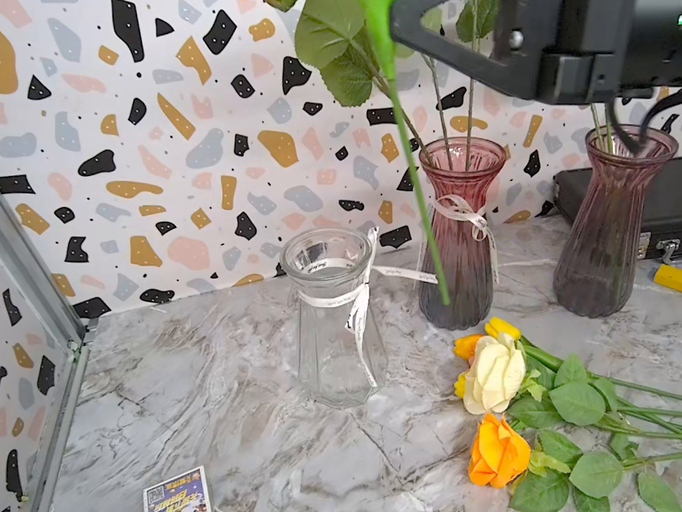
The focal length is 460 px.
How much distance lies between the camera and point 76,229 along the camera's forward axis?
64.9 cm

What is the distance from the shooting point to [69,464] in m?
0.518

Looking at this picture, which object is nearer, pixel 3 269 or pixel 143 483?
pixel 143 483

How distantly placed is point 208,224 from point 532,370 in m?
0.480

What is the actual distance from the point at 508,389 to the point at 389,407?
0.459 ft

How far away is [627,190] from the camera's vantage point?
505 mm

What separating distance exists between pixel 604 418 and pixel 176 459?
464mm

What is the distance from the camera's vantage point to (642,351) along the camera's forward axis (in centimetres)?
53.1

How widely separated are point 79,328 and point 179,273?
0.159 meters

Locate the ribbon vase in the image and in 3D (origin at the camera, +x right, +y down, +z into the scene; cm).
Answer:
(458, 246), at (14.1, -0.7, 53.6)

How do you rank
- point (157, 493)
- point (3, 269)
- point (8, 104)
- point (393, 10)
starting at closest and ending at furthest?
point (393, 10)
point (157, 493)
point (8, 104)
point (3, 269)

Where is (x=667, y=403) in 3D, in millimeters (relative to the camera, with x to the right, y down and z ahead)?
(371, 156, 468)

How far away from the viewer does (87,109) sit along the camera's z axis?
590 mm

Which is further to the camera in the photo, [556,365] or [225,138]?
[225,138]

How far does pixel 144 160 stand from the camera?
2.076ft

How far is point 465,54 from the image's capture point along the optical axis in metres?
0.218

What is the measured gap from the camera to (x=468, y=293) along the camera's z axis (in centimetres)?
56.0

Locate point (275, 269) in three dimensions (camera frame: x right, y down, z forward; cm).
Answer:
(-10.2, 2.6, 76.2)
